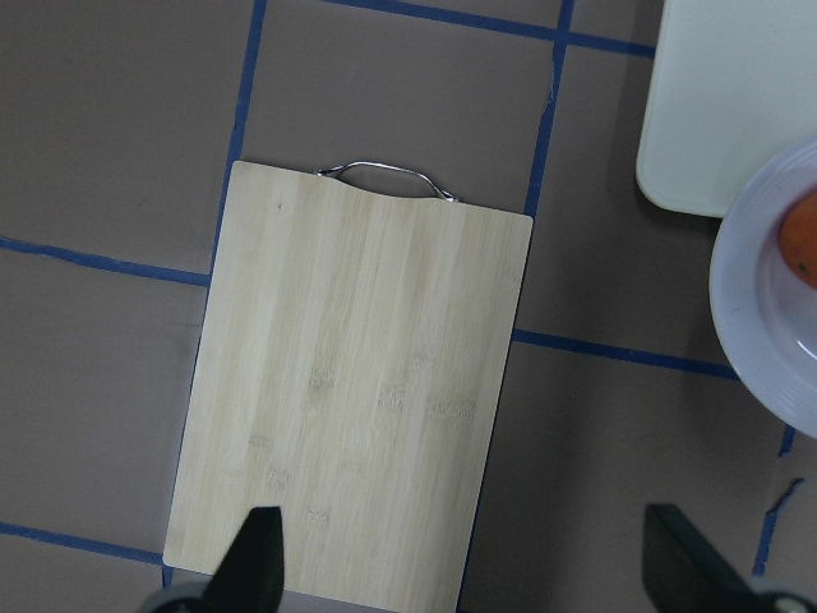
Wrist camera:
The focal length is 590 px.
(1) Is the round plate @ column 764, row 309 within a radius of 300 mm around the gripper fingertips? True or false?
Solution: false
